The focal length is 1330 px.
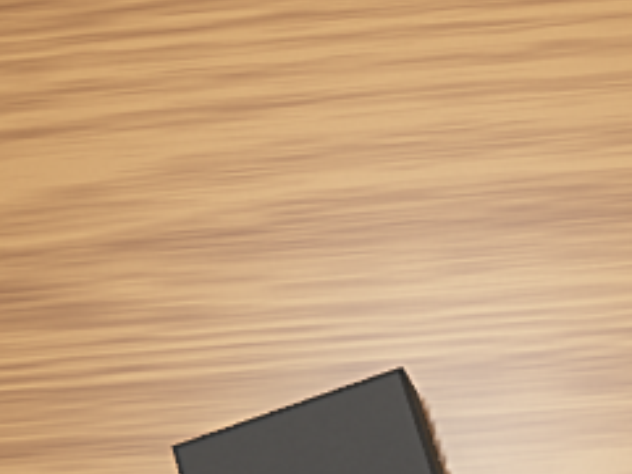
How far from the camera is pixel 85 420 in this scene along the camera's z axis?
219 mm

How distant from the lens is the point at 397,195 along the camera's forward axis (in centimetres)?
22.1

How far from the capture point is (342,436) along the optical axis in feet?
0.622

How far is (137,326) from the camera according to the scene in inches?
8.76
